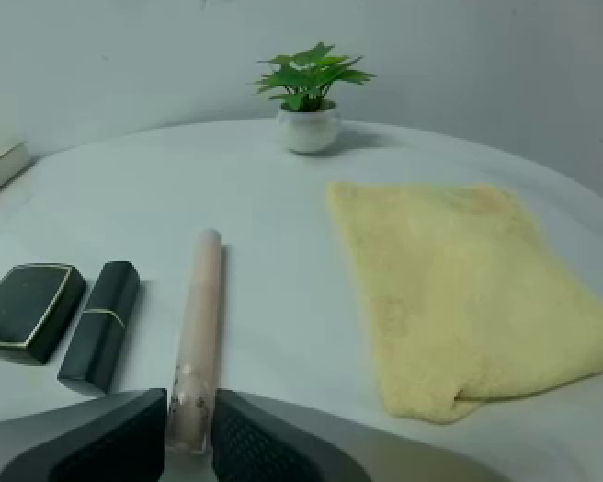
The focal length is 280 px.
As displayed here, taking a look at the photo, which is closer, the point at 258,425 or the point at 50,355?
the point at 258,425

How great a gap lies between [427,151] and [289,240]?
205 millimetres

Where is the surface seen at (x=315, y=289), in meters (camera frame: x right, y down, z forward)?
(0.008, 0.026, 0.154)

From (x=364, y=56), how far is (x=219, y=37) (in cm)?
20.7

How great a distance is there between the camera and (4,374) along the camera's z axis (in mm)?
84

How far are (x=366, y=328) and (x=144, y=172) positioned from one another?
0.864ft

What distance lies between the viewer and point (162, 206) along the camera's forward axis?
0.212 m

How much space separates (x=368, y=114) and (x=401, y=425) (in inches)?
17.29

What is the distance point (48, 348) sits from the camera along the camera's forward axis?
0.098 m

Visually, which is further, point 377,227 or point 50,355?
point 377,227

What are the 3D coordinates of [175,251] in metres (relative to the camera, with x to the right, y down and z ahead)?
(-0.082, 0.006, 0.171)

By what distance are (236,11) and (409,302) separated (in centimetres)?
39.6

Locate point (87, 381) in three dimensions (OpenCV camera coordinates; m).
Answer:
(-0.086, 0.061, 0.084)

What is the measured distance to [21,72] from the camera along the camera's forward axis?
0.252m

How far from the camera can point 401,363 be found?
4.67 inches

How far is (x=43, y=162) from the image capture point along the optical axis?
1.059 feet

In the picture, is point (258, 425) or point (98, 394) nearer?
point (258, 425)

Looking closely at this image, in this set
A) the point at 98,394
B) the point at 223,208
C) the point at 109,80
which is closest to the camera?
the point at 98,394

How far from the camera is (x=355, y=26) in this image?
1.186ft

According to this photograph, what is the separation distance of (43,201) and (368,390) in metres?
0.357

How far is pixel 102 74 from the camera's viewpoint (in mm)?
306

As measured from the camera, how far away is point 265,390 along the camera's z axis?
0.357ft

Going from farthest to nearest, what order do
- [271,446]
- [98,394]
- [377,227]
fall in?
1. [377,227]
2. [98,394]
3. [271,446]
